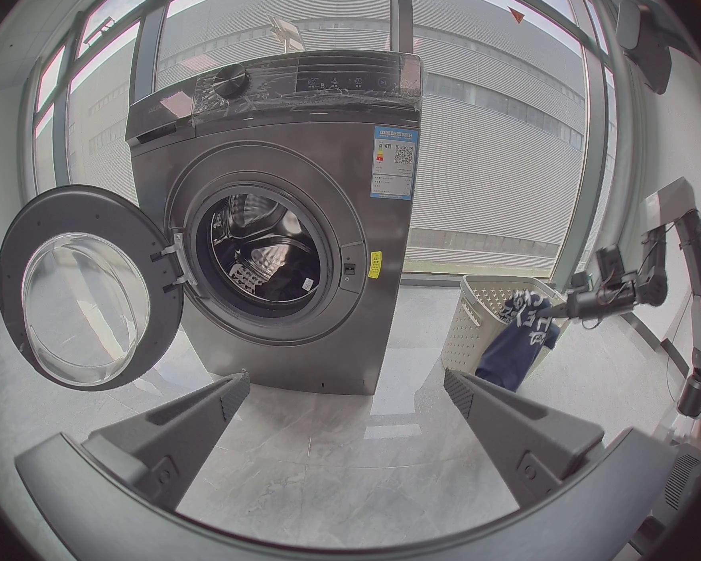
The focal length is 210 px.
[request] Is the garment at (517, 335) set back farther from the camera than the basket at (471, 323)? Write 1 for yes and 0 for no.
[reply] 0
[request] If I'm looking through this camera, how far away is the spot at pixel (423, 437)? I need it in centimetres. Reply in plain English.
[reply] Measured from the camera, the spot at pixel (423, 437) is 50.8 centimetres away.
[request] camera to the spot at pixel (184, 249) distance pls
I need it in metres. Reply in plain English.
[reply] The distance from the camera to the spot at pixel (184, 249) is 0.380 metres.
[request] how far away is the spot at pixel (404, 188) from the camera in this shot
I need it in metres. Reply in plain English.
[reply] The camera sees the spot at pixel (404, 188) at a depth of 0.304 metres.
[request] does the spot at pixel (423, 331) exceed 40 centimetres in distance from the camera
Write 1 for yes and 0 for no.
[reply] 1
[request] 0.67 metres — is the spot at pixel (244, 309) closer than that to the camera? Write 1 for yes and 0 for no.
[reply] 1
